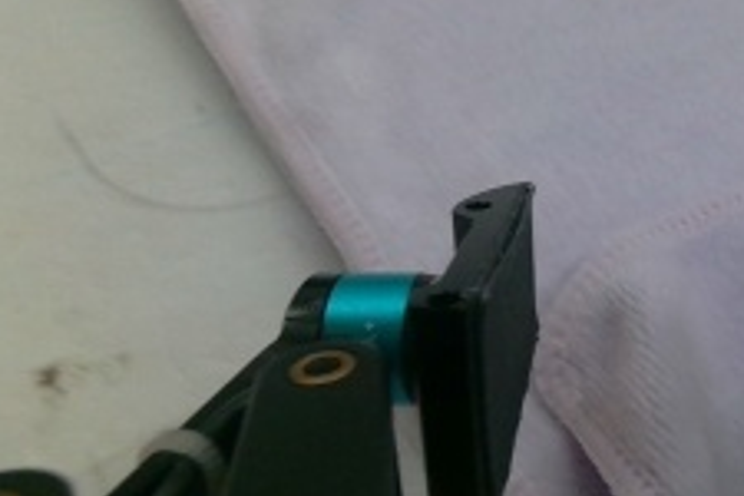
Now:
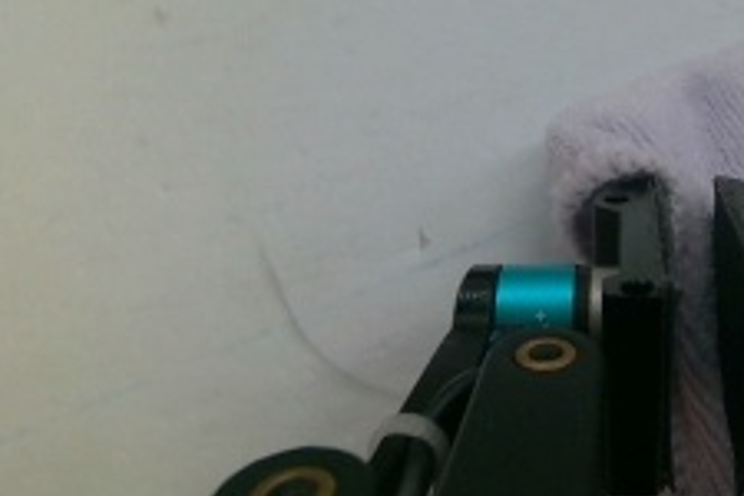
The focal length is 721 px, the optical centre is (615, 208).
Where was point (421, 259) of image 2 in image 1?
[198, 121]
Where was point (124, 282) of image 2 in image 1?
out of view
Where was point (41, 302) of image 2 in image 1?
out of view
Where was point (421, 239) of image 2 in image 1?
[197, 109]
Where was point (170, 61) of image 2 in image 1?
out of view
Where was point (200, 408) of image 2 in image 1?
[9, 225]
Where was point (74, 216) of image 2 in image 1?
out of view
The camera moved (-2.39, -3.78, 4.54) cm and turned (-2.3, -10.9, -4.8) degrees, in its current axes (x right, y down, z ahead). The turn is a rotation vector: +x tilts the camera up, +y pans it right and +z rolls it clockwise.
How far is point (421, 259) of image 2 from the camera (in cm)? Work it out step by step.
Match in image 1: (198, 121)
Lens distortion: small
Without the rotation = (198, 121) rotated by (2.3, 10.9, 4.8) degrees = (372, 73)
Disparity in y = 73 − 259 = -186 px
Pixels from centre = 73 − 208 = -135 px
Depth = (focal length × move down − pixels from centre × move ahead) / disparity = (721 × (-3.78) − (-135) × 4.54) / (-186) = (-2725.38 − (-612.9)) / (-186) = -2112.48 / (-186) = 11.4 cm
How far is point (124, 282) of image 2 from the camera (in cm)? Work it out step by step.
Match in image 1: out of view, so can't triangulate
Depth ≈ 10.6 cm
